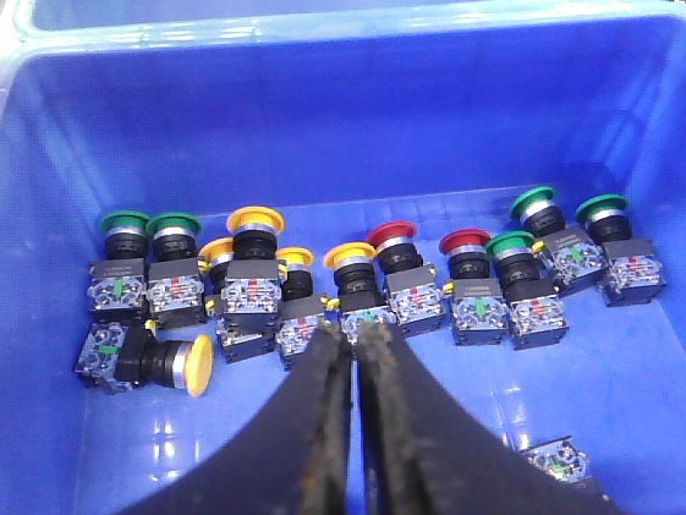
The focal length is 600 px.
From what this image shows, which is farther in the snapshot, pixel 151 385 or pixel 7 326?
pixel 151 385

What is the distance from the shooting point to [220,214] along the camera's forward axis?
1.530ft

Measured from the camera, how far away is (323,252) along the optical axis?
1.493ft

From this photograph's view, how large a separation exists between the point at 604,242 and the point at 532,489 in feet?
1.327

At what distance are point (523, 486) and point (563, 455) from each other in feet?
1.039

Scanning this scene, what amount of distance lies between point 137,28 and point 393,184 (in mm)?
211

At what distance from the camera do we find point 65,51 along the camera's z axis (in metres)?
0.338

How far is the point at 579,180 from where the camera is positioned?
1.600 ft

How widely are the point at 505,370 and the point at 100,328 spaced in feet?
0.861

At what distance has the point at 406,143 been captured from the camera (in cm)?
43.0

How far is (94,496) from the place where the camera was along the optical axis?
1.167 feet

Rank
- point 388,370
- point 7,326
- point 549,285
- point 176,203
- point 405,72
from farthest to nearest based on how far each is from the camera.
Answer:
point 176,203
point 549,285
point 405,72
point 7,326
point 388,370

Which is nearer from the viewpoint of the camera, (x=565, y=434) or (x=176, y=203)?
(x=565, y=434)

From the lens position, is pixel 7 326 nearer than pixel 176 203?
Yes

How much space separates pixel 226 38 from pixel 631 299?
32.0 centimetres

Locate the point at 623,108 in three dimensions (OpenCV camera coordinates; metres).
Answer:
(0.201, -0.107, 0.429)

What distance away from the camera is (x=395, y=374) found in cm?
9.2

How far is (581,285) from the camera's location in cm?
43.0

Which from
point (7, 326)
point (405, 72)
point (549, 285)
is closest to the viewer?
point (7, 326)

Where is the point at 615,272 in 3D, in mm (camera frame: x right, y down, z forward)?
(188, 10, 416)

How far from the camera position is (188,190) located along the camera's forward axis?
43.9cm

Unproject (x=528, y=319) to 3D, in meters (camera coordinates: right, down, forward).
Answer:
(0.122, 0.041, 0.398)

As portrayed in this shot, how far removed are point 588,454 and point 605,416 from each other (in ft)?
0.095
